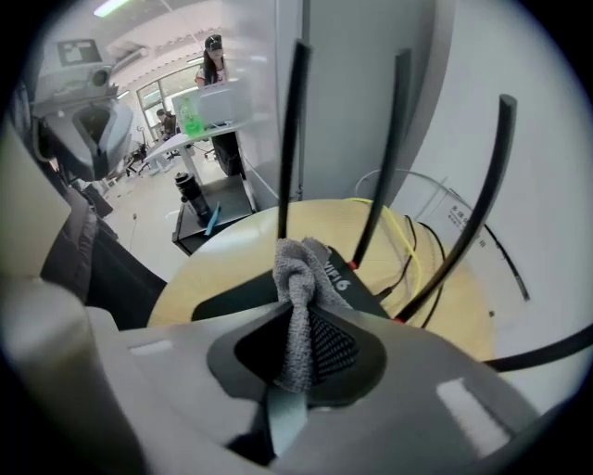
Operator: how far is the spot at (356, 295) from the spot at (403, 321) in real life
Answer in metres. No need to be exact. Reply in plain English.
Robot: I'd say 0.06 meters.
Operator: Is distance camera to the spot at (267, 186) smaller than 0.5 meters?
Robot: Yes
Operator: How far is the spot at (339, 136) from where the picture was taken, in metres? No need to be exact. Reply in plain English.
Robot: Looks like 0.29 meters.
Operator: Which one is farther, camera-wise: the spot at (356, 295) or the spot at (391, 168)? Reply in plain English.
Robot: The spot at (356, 295).
Operator: Between the spot at (394, 250) and the spot at (267, 186), what's the distance, in metres? No need to be exact. Reply in plain English.
Robot: Just about 0.35 meters.
Operator: Estimate depth: the spot at (403, 321). Answer in metres. No need to be exact. Reply in plain English.
Robot: 0.11 meters.
